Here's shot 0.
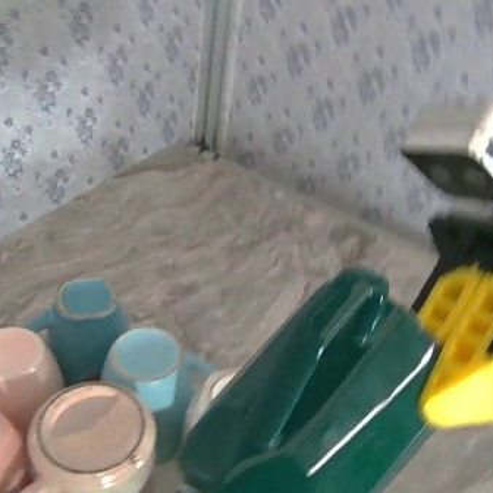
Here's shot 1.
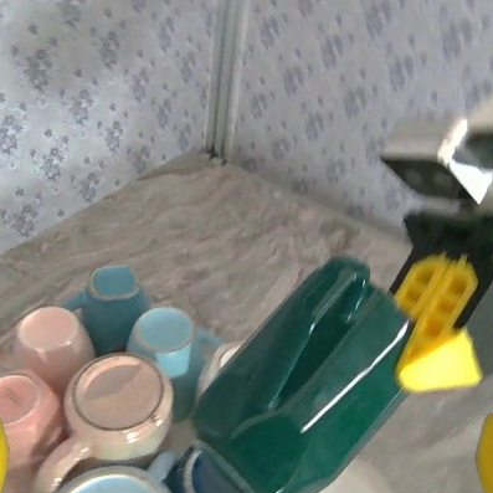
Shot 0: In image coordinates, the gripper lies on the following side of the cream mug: right.
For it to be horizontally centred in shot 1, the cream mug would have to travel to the right.
